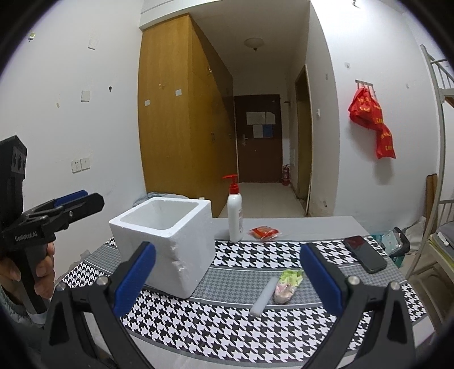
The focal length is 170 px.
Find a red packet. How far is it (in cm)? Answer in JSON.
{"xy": [264, 232], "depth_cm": 51.1}
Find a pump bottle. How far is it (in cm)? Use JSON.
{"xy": [235, 216], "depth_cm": 48.3}
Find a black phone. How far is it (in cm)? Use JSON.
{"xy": [365, 254], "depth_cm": 34.1}
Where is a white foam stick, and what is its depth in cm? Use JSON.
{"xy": [264, 297], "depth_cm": 29.1}
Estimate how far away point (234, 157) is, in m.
3.67
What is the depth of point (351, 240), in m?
0.41
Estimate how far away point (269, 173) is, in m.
3.93
